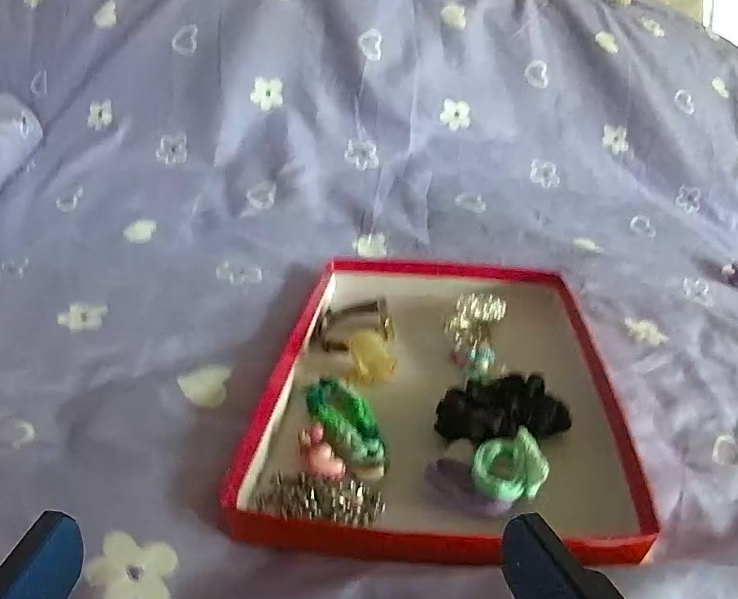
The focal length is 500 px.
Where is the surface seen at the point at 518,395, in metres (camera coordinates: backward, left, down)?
(-0.302, -0.095, 0.057)

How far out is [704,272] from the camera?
52.9 cm

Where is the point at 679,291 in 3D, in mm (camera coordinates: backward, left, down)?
(-470, -336, -21)

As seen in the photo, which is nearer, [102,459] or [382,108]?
[102,459]

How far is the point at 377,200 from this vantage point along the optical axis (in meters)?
0.58

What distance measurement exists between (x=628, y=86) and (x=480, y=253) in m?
0.40

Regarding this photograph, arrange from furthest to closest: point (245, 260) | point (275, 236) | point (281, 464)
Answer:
point (275, 236)
point (245, 260)
point (281, 464)

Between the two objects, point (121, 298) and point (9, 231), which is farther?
point (9, 231)

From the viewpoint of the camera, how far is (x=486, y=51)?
0.63m

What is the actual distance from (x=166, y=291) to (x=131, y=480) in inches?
8.36

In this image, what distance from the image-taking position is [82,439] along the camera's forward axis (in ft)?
0.83

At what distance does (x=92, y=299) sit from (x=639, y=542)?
432 millimetres

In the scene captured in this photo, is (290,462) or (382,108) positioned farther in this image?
(382,108)

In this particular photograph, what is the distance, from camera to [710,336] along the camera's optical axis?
0.41 m

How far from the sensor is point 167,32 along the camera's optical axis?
1.831 ft

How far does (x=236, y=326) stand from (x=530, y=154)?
1.559 feet

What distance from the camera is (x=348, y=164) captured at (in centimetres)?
60.4

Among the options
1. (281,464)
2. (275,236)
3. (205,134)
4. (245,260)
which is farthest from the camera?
(205,134)

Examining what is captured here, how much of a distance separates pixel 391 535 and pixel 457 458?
0.229ft

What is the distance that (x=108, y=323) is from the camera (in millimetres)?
360

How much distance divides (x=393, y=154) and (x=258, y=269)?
0.877ft

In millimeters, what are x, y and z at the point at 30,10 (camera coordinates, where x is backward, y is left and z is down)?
(-526, 462, -456)

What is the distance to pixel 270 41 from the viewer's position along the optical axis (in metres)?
0.57
